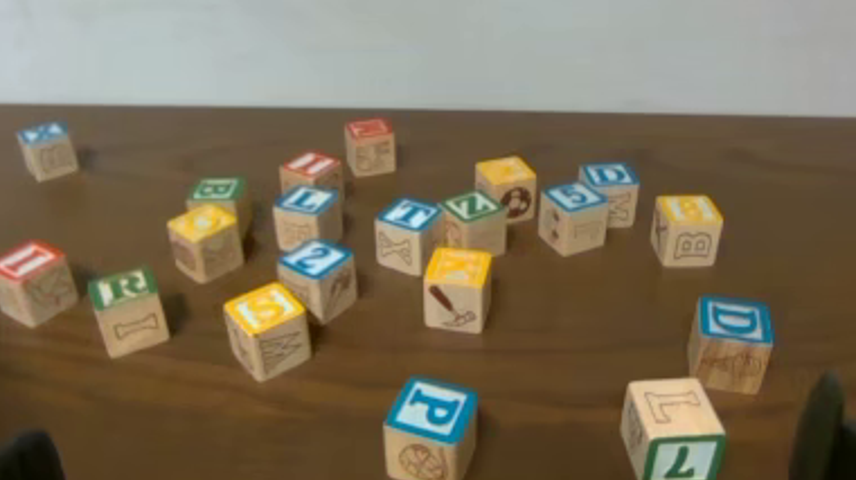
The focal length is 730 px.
Operator: From where the camera stands, is the block at (431,429) or the yellow-topped cube at (460,267) closer?
Robot: The block
Operator: Before I pick it up, is the yellow-topped cube at (460,267) wider than 3 in? True or false?
Robot: False
Operator: How far from the camera would you say the yellow-faced cube at (264,312) is? (Unit: inches) Roughly is fine.
Robot: Approximately 14 in
Operator: Does the yellow-faced cube at (264,312) measure less than 0.6 in from side to side? True or false?
Robot: False
Operator: What is the direct line distance between the yellow-topped cube at (460,267) and the block at (431,429)? (Unit: inches) Roughly is fine.
Robot: Approximately 4 in
